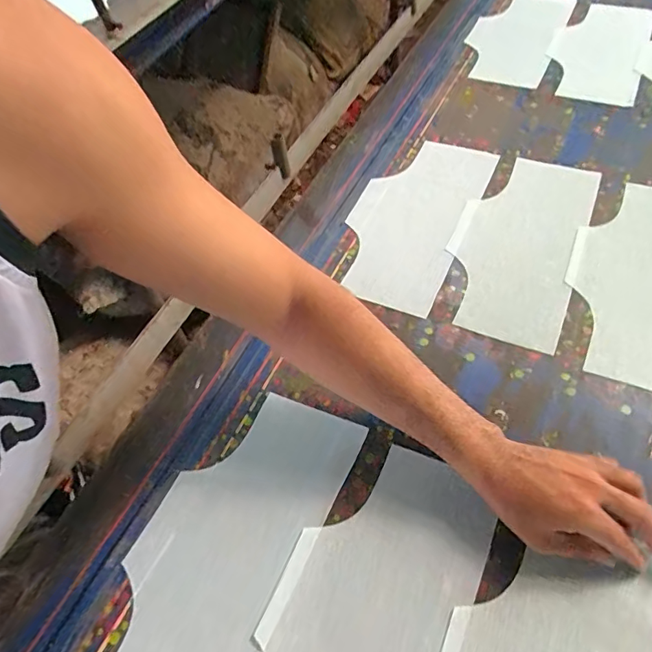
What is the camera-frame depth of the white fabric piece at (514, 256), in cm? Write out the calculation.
Opposite edges: (540, 162), (493, 339)
True size across the line of sight ~ 24.2 cm
Size in the image = sqrt((540 - 493)**2 + (339 - 162)**2) = 183 px
Focal length ~ 470 px
Distance = focal length * true size / size in the image = 470 * 24.2 / 183 = 62.2 cm
